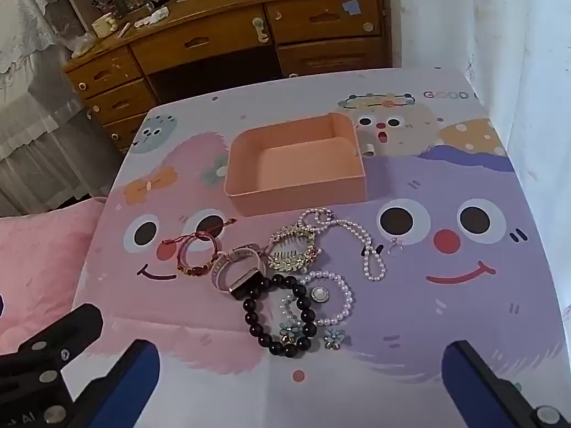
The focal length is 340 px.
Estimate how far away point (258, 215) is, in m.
0.445
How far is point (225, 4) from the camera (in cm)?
81.5
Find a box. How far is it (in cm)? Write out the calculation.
Location: (304, 162)
Edges: (226, 173), (360, 155)
Size in the image = √((360 − 226)² + (173 − 155)²) = 135 px
Real size ≈ 18.9 cm
Depth = focal length × real size / size in the image = 340 × 18.9 / 135 = 47.6 cm
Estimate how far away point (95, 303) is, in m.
0.426
